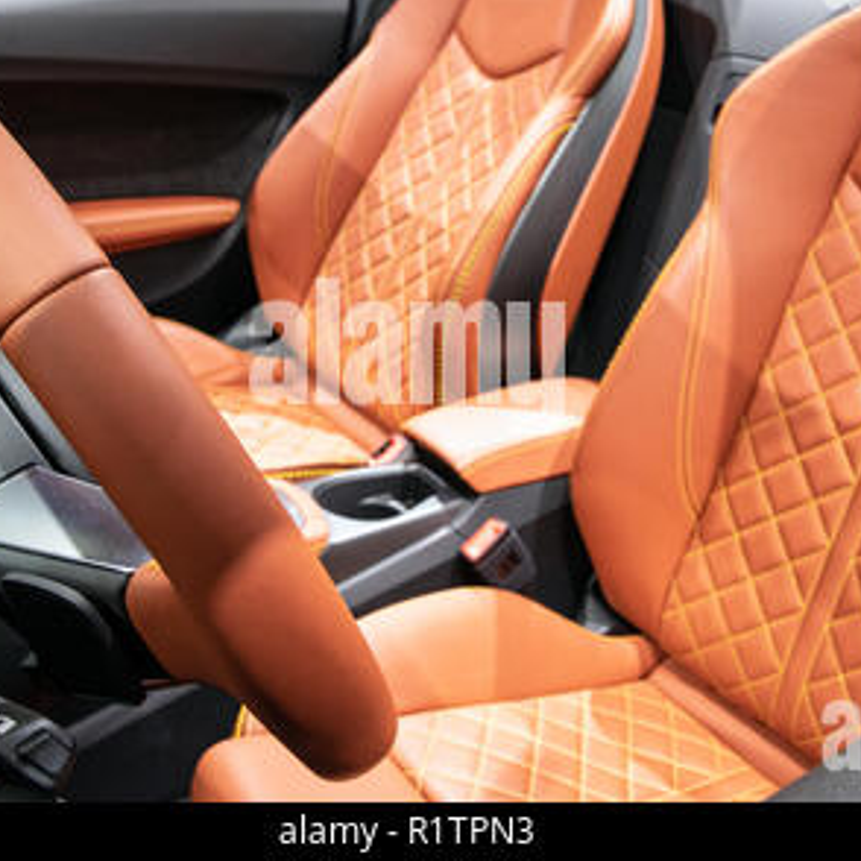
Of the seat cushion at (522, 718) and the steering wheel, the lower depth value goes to the steering wheel.
